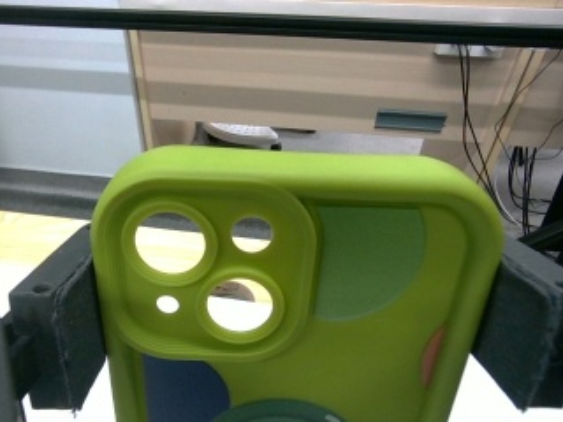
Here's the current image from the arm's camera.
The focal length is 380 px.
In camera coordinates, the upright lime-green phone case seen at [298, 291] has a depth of 7.8 cm.
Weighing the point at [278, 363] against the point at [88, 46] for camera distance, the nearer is the point at [278, 363].
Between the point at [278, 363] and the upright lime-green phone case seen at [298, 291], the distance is 2.0 cm.
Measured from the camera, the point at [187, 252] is 34.6 cm away.
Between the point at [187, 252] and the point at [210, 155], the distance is 28.9 cm.
